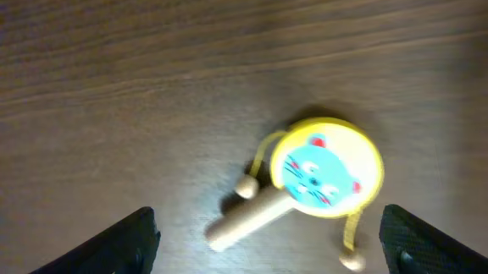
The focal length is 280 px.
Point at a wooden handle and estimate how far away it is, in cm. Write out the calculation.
Position in the image: (263, 210)
Endpoints: (240, 205), (256, 229)
Size in pixels = sqrt((256 - 240)**2 + (229 - 205)**2) = 29 px
Real size ~ 1.5 cm
Depth = focal length * real size / size in pixels = 280 * 1.5 / 29 = 14.5 cm
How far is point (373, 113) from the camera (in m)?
0.12
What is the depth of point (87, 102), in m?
0.16
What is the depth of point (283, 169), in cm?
13.2
